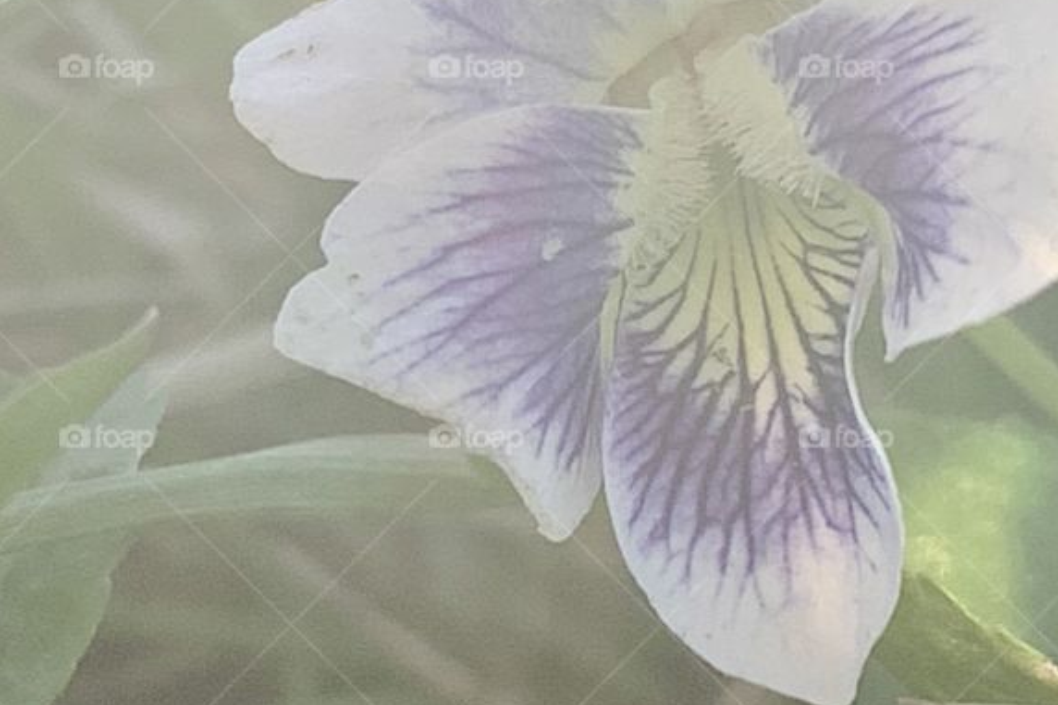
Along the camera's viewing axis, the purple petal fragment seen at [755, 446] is 3.3 in out.
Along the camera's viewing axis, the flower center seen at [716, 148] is 3.3 in out.
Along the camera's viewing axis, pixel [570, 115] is 3.3 in out.
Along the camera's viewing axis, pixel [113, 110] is 3.4 in out.
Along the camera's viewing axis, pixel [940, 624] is 3.3 in out.
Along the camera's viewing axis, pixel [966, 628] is 3.2 in out.
